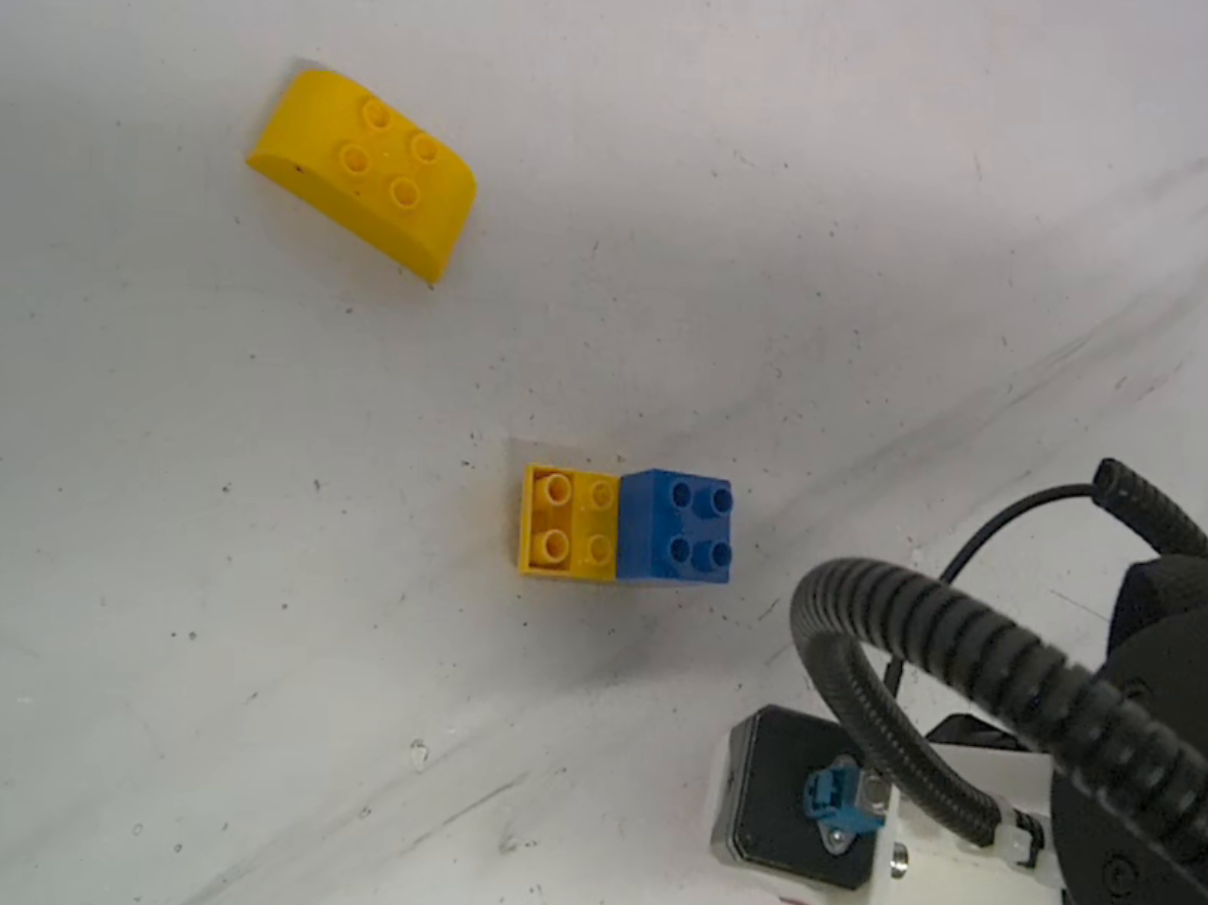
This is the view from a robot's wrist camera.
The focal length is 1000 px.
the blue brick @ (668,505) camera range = 30.7 cm
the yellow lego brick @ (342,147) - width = 3.5 cm
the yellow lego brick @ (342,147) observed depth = 28.6 cm
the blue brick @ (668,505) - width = 3.7 cm
